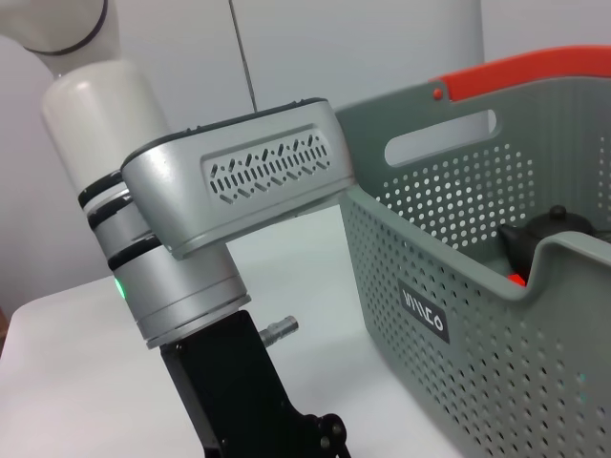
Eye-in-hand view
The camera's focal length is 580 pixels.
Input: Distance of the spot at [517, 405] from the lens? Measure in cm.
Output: 28.0
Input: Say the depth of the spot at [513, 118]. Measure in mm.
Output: 519
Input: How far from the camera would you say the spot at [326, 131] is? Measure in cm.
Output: 27.4
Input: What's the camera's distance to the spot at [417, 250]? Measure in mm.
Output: 320
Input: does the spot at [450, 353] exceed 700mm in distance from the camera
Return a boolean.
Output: False
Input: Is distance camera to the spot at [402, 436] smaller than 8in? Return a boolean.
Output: False
